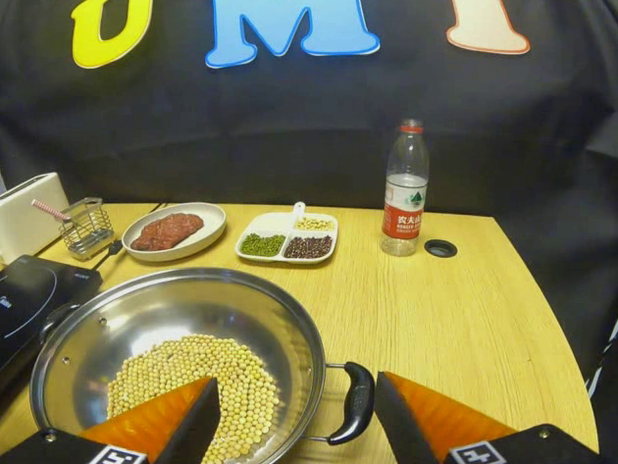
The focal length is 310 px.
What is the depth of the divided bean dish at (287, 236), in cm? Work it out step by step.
Real size: about 16.2 cm
Edges: (245, 229), (337, 236)
Size in pixels = sqrt((337 - 245)^2 + (236 - 229)^2) = 92 px
Depth = focal length * real size / size in pixels = 310 * 16.2 / 92 = 54.6 cm
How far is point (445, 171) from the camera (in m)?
0.527
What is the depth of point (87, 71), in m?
0.558
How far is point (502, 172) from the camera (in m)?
0.486
